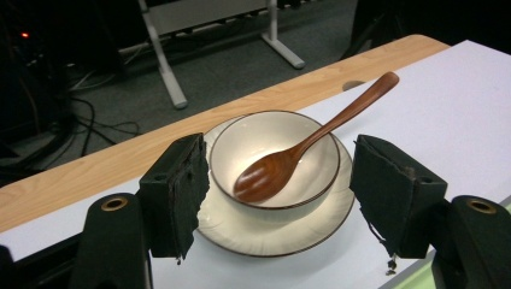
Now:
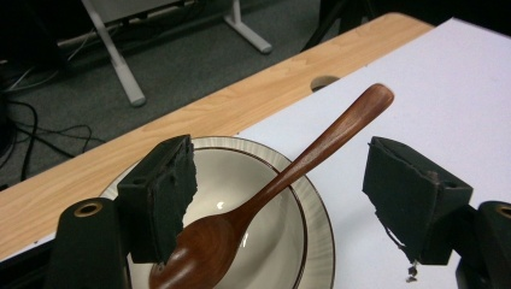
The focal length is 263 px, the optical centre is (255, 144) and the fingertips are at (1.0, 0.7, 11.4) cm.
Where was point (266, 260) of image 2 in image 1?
[308, 188]
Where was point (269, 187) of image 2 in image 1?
[317, 132]
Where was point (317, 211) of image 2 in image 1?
[346, 160]
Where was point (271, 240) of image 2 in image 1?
[312, 176]
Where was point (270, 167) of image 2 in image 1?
[314, 122]
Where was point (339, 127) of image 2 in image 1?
[363, 97]
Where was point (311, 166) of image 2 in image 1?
[342, 122]
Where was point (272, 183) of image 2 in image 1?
[319, 130]
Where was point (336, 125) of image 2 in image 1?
[361, 97]
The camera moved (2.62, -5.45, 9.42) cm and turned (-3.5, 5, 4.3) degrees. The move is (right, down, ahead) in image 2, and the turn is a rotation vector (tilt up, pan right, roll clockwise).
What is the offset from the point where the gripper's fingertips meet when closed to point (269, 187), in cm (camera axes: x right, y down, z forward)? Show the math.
Same point in image 1: (317, 132)
Lens distortion: small
With the camera's turn undone = (317, 132) rotated by (3.5, -5, -4.3) degrees = (292, 112)
Shift in y = 112 - 187 = -75 px
Pixels from centre = 112 - 144 = -32 px
Depth = (focal length · move down - pixels from centre · move ahead) / shift = (263 · (-5.45) - (-32) · 9.42) / (-75) = (-1433.35 - (-301.44)) / (-75) = -1131.91 / (-75) = 15.1 cm
Right of the camera = (x - centre x) · depth / focal length = (269 - 255) · 15.1 / 263 = 0.8 cm
Down from the camera = (y - centre y) · depth / focal length = (187 - 144) · 15.1 / 263 = 2.5 cm
Offset = (right, down, depth) - fingertips = (0.8, 2.5, 15.1) - (1.0, 0.7, 11.4) = (-0.2, 1.8, 3.7) cm
Between the fingers? no
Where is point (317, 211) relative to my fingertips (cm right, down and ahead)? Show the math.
Same point in image 1: (346, 160)
Lens distortion: small
With the camera's turn undone = (346, 160) rotated by (3.5, -5, -4.3) degrees = (321, 138)
Shift in y = 138 - 211 = -73 px
Pixels from centre = 138 - 144 = -6 px
Depth = (focal length · move down - pixels from centre · move ahead) / shift = (263 · (-5.45) - (-6) · 9.42) / (-73) = (-1433.35 - (-56.52)) / (-73) = -1376.83 / (-73) = 18.9 cm
Right of the camera = (x - centre x) · depth / focal length = (317 - 255) · 18.9 / 263 = 4.5 cm
Down from the camera = (y - centre y) · depth / focal length = (211 - 144) · 18.9 / 263 = 4.8 cm
Offset = (right, down, depth) - fingertips = (4.5, 4.8, 18.9) - (1.0, 0.7, 11.4) = (3.5, 4.1, 7.5) cm
Between the fingers? no
